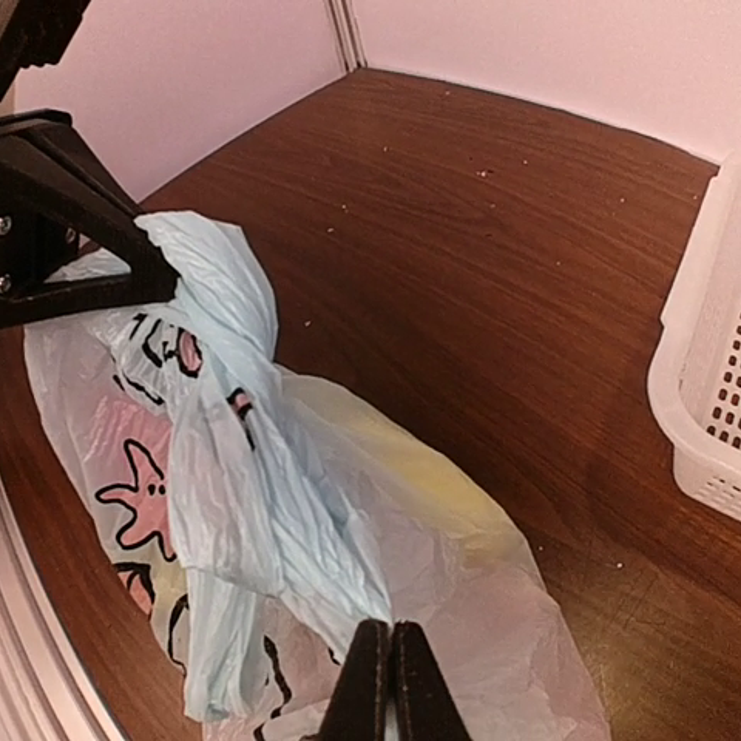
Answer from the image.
Work out how far left or right the knot at (229, 348) is from the claw. Tell me briefly. My estimate is 4.3 centimeters to the left.
Tell me whether the knot at (229, 348) is above or below the gripper axis in the wrist view, and how far. Tell me briefly. You need 3.8 centimeters up.
what's the forward distance to the knot at (229, 348) from the fingertips along the gripper's pointing direction
Tell me briefly. About 6.2 centimeters along the axis.
